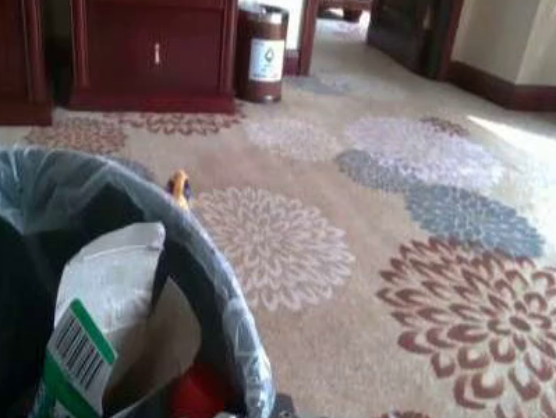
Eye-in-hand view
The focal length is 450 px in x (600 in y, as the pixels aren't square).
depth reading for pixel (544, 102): 2544 millimetres
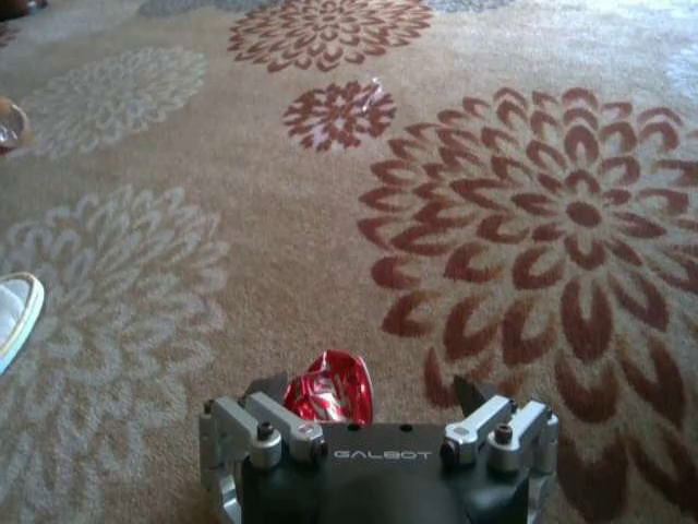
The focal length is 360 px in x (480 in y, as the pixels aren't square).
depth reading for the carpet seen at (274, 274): 430 millimetres
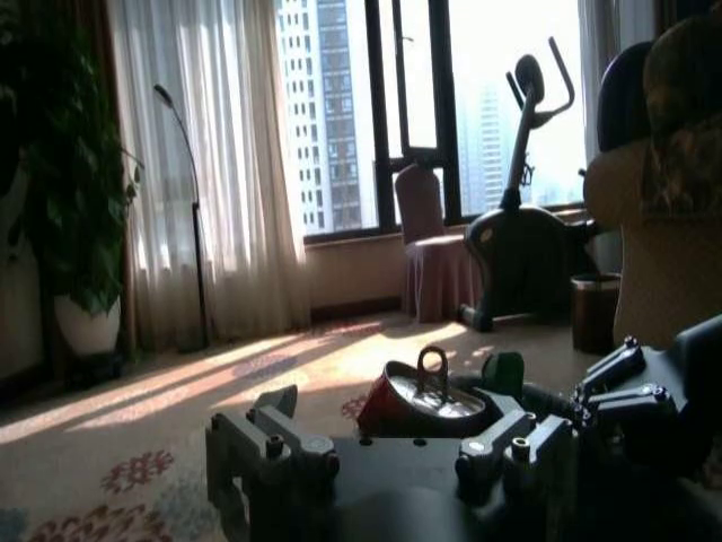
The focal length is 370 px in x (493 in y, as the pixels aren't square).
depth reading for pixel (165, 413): 1634 millimetres
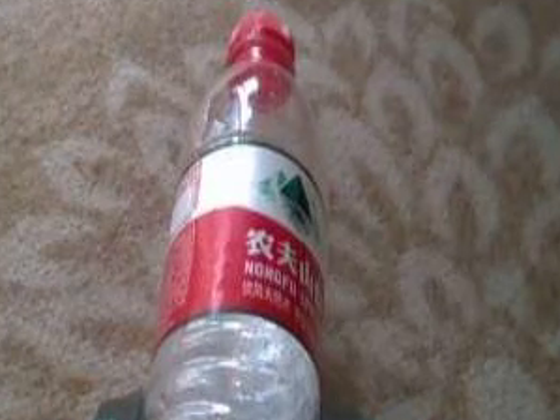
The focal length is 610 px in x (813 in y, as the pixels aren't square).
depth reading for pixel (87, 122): 307 millimetres
